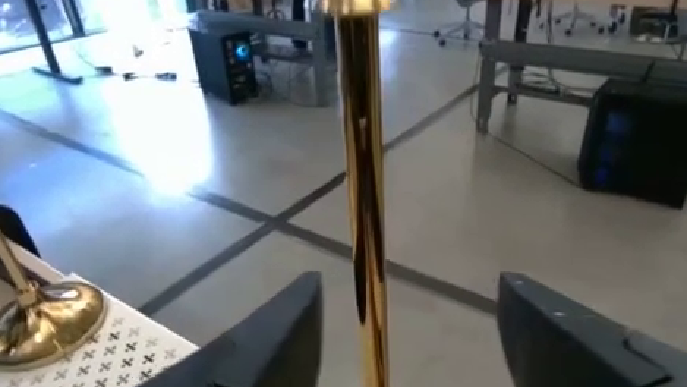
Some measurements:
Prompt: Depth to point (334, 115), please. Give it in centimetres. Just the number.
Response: 334

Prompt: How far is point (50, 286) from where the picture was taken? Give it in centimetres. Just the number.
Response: 30

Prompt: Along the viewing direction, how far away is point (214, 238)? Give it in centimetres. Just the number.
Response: 215

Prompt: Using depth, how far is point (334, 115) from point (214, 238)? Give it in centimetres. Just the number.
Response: 149

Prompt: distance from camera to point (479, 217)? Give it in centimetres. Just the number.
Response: 213

